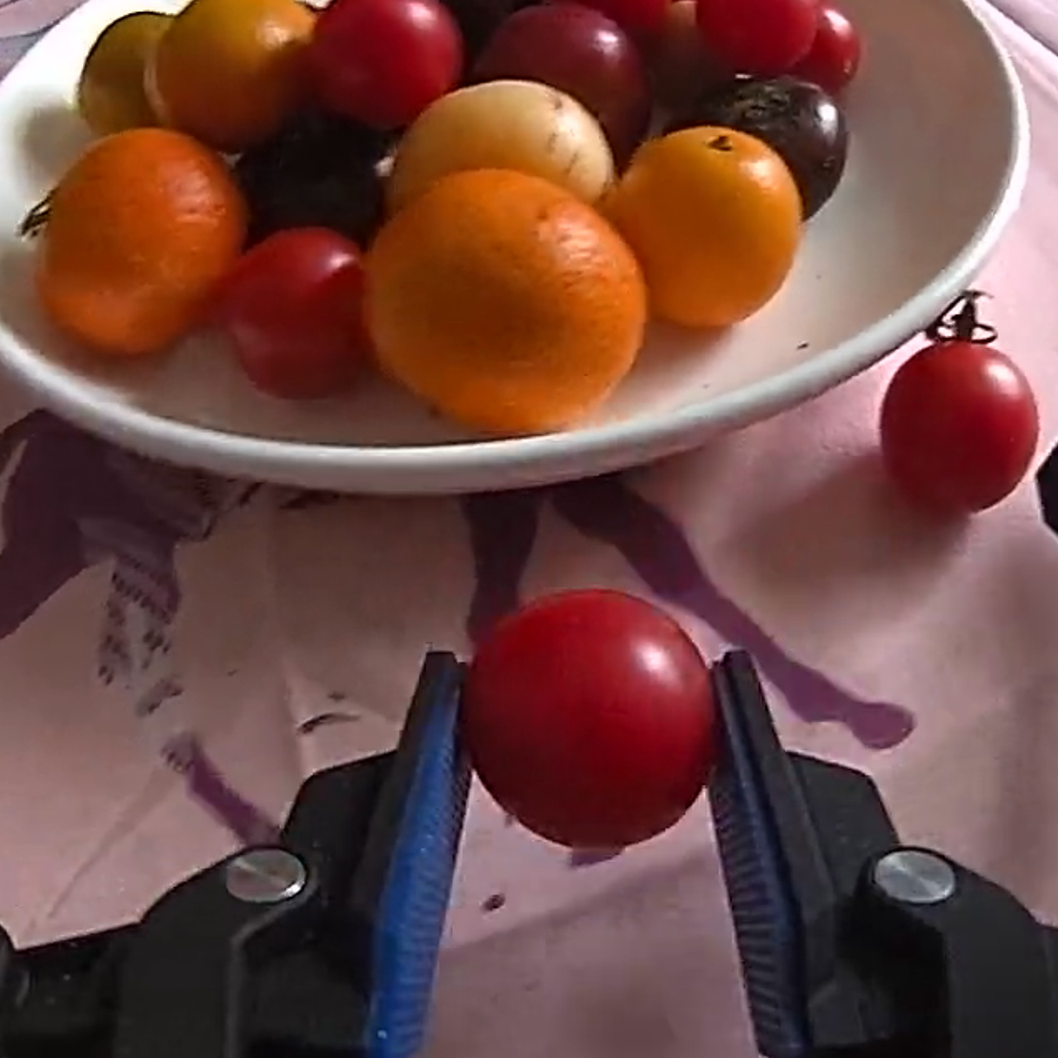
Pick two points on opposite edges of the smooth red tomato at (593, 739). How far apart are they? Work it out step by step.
Real span ≈ 3.0 cm
Endpoints: (561, 593), (618, 850)
Apparent span = √((618 − 561)² + (850 − 593)²) = 263 px
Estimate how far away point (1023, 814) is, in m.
0.141
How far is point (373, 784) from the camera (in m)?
0.096
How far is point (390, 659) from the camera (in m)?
0.165
